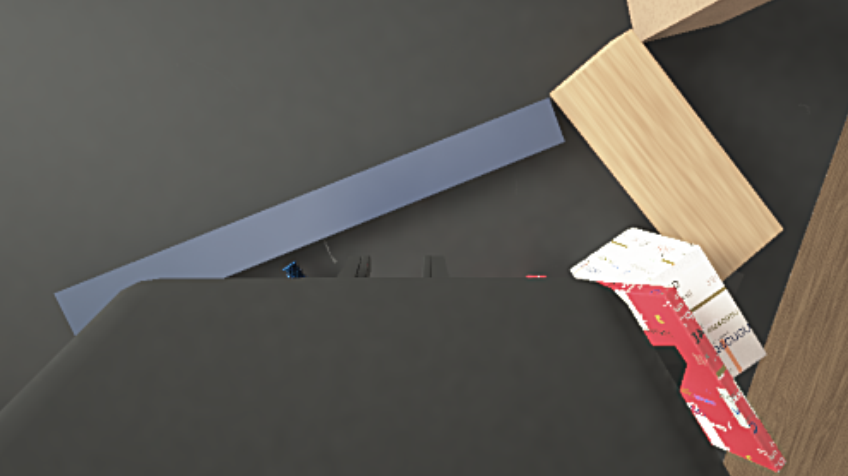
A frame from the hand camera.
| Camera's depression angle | 82 degrees |
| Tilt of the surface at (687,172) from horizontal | 0 degrees |
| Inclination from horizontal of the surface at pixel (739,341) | 0 degrees |
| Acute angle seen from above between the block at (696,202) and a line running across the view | 49 degrees |
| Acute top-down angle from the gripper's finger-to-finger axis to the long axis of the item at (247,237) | 22 degrees |
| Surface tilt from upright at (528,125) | 90 degrees |
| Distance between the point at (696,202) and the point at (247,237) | 8.7 inches |
